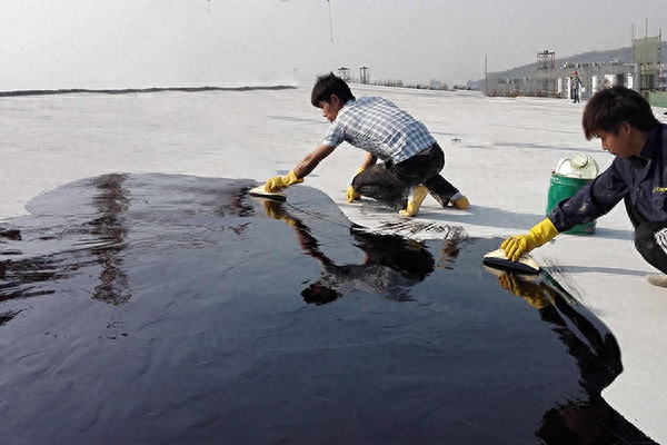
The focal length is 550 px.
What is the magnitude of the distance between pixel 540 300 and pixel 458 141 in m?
4.41

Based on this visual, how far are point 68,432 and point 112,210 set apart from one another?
8.45 ft

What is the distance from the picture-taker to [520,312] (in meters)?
2.38

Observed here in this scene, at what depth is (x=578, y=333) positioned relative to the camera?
2.19 metres

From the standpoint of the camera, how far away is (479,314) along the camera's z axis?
233cm

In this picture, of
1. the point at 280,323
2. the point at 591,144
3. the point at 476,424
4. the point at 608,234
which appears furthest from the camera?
the point at 591,144

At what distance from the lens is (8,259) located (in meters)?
2.87

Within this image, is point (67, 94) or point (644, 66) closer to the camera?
point (67, 94)

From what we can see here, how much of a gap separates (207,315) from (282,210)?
6.19 ft

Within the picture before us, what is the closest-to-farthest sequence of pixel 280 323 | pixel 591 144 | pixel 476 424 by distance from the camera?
pixel 476 424 < pixel 280 323 < pixel 591 144

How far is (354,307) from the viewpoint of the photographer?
2.35 meters

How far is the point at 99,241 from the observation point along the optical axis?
3.21 meters

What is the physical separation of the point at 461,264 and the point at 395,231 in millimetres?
670

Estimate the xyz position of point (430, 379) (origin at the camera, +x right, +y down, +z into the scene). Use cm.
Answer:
(32, 52, 180)

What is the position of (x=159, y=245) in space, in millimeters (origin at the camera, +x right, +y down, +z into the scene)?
(-1012, 133, 3170)

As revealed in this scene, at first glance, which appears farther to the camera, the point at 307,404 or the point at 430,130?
the point at 430,130

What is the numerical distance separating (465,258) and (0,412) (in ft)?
7.57

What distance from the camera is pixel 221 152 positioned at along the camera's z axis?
5809mm

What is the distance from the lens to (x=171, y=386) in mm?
1737

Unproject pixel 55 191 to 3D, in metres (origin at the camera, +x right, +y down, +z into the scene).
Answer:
(-2.18, -0.24, 4.27)

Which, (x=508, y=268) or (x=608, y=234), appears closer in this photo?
(x=508, y=268)

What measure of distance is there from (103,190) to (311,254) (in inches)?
86.5

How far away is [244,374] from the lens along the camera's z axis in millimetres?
1808
